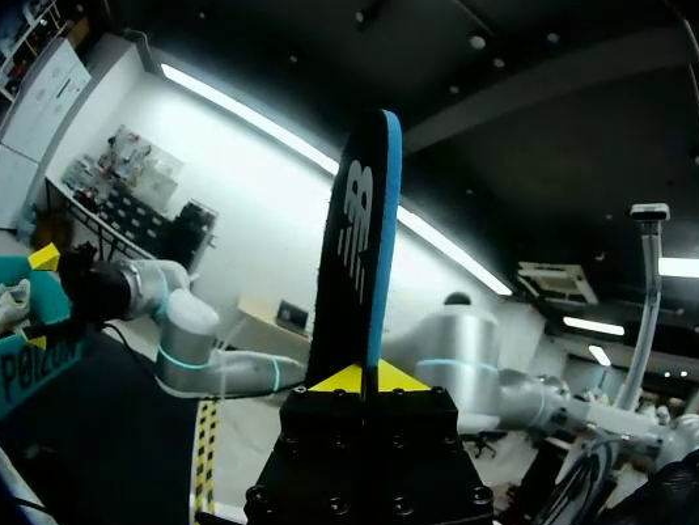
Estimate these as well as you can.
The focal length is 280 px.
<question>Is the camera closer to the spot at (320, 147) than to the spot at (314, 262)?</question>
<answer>Yes.</answer>
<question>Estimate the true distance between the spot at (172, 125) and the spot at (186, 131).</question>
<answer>24 centimeters.</answer>
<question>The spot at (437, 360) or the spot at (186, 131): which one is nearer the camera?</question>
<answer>The spot at (437, 360).</answer>
